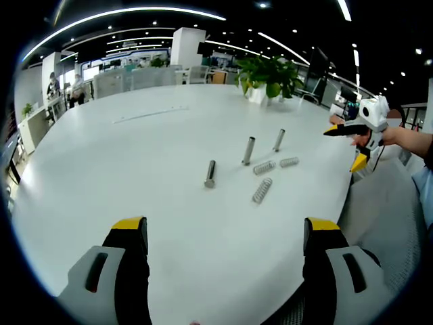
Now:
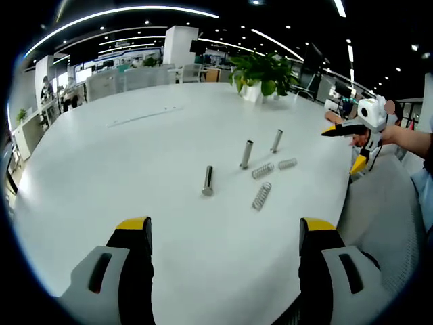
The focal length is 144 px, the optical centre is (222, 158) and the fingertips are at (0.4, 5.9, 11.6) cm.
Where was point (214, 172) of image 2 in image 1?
[216, 166]
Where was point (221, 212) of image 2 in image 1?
[221, 205]
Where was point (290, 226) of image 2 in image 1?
[292, 224]
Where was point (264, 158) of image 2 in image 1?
[266, 156]
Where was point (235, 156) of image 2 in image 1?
[238, 154]
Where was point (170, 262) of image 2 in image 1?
[168, 256]
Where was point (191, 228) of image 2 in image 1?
[191, 219]
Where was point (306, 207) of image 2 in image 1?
[306, 205]
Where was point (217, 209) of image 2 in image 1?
[218, 203]
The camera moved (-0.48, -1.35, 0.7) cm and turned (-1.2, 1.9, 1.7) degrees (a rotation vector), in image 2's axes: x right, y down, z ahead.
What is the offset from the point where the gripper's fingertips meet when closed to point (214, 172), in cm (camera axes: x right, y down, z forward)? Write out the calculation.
In image 1: (216, 166)
Lens distortion: small
With the camera's turn undone = (216, 166) rotated by (1.2, -1.9, -1.7) degrees = (211, 163)
Parallax in y = 163 - 172 = -9 px, too small to triangulate
Estimated depth: about 25.6 cm
Right of the camera = (x - centre x) * depth / focal length = (214 - 222) * 25.6 / 144 = -1.4 cm
Down from the camera = (y - centre y) * depth / focal length = (172 - 158) * 25.6 / 144 = 2.5 cm
Offset = (right, down, depth) - fingertips = (-1.4, 2.5, 25.6) - (0.4, 5.9, 11.6) = (-1.8, -3.4, 14.0) cm
Between the fingers? no
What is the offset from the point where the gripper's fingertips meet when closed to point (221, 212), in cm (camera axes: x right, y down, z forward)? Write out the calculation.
In image 1: (221, 205)
Lens distortion: too large to triangulate
Estimated depth: about 19.1 cm
Right of the camera: about -0.1 cm
Down from the camera: about 7.7 cm
Offset = (right, down, depth) - fingertips = (-0.1, 7.7, 19.1) - (0.4, 5.9, 11.6) = (-0.5, 1.8, 7.5) cm
Between the fingers? no
